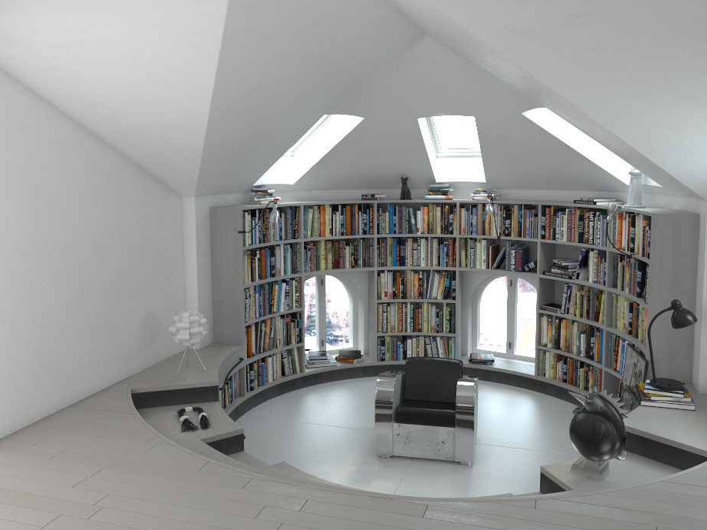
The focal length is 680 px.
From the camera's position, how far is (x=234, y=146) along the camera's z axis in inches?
221

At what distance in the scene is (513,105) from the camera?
615cm

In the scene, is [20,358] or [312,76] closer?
[20,358]

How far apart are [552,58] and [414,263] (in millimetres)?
4562

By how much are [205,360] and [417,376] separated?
1.92 metres

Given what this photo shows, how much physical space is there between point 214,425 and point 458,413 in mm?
1949

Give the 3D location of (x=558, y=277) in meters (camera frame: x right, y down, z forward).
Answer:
(2.12, 0.13, 7.12)

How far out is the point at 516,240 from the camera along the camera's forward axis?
25.0ft

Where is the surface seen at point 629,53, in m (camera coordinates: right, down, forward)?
(1.38, -1.06, 3.39)

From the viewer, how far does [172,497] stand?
145 inches

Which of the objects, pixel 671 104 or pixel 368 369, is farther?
pixel 368 369

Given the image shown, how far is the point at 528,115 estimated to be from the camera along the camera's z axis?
20.5 ft

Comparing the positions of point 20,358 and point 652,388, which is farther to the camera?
point 652,388

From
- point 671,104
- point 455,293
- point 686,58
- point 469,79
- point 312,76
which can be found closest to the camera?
point 686,58

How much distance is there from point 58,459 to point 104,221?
6.38 ft

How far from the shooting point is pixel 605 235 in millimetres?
6538

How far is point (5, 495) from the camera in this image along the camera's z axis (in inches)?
146

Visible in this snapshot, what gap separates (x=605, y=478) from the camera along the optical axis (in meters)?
4.29

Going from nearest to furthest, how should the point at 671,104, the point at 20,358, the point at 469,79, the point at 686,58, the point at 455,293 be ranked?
the point at 686,58, the point at 671,104, the point at 20,358, the point at 469,79, the point at 455,293

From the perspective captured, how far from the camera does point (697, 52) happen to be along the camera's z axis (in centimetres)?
332

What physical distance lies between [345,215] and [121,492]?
4.50 m

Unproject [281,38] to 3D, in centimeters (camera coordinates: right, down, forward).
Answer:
(-44, -139, 411)

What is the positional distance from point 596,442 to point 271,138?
3621 mm
